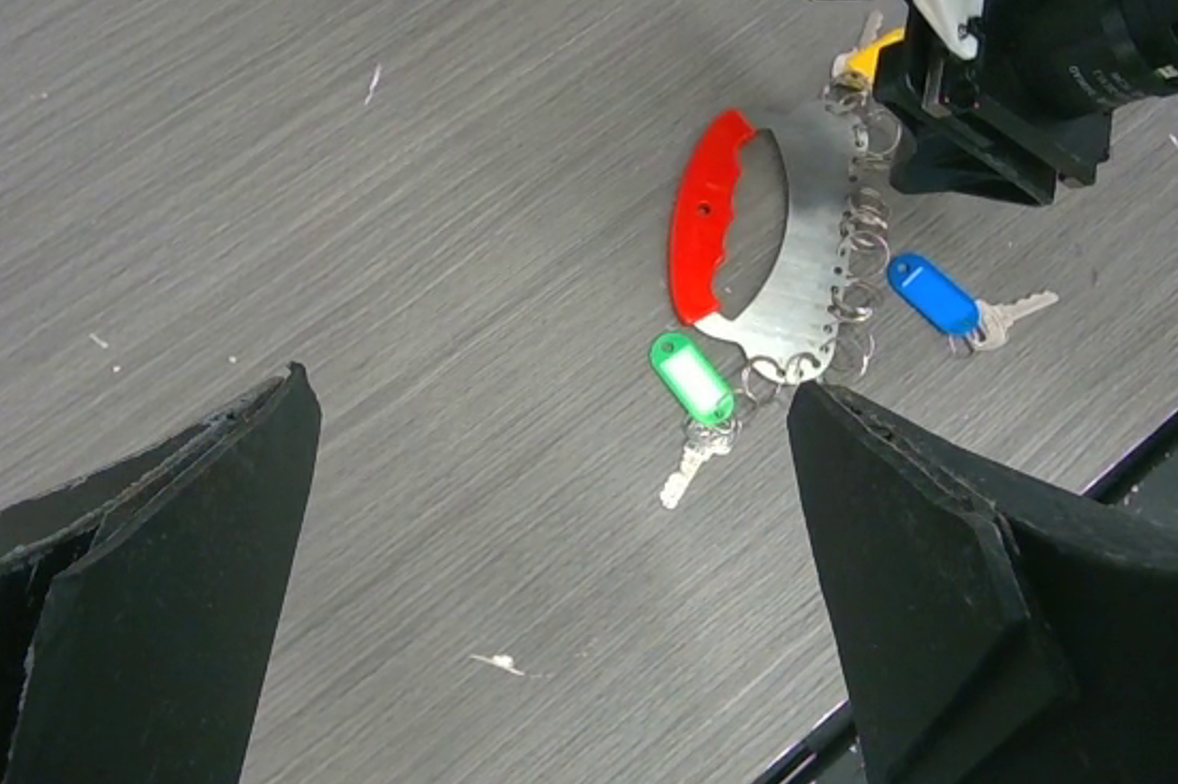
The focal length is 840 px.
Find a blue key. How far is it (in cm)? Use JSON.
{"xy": [939, 300], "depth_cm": 40.3}
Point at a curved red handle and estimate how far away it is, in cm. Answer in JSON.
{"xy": [700, 221], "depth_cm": 41.2}
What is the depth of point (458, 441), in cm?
38.8
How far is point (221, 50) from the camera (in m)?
0.450
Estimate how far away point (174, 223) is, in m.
0.421
